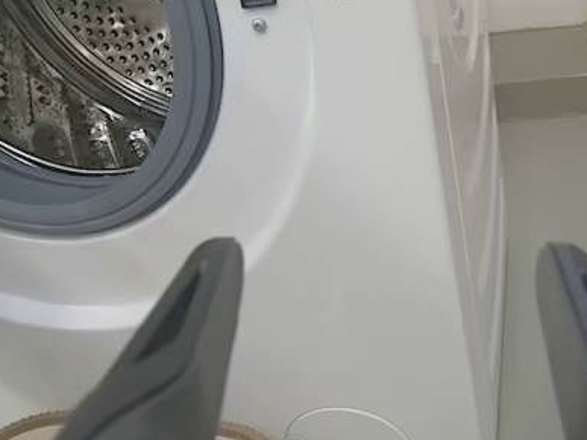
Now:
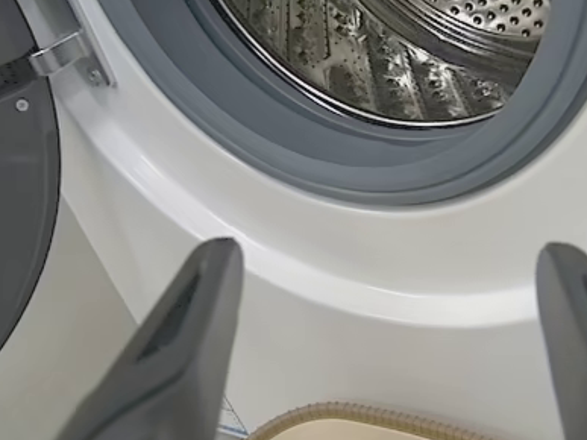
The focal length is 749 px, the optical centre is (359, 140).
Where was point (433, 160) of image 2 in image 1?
[104, 196]
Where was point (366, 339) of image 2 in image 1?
[64, 353]
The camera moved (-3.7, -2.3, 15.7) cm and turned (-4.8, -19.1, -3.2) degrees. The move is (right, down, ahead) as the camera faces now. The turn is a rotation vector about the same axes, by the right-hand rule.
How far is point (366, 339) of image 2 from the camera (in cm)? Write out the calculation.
In image 1: (64, 353)
Lens distortion: small
Corrected for the turn = (64, 353) rotated by (4.8, 19.1, 3.2) degrees = (322, 265)
Shift in y = 265 − 339 = -74 px
Pixels from centre = 265 − 140 = 125 px
Depth = (focal length × move down − pixels from centre × move ahead) ÷ shift = (749 × (-2.3) − 125 × 15.7) ÷ (-74) = (-1722.7 − 1962.5) ÷ (-74) = -3685.2 ÷ (-74) = 49.8 cm
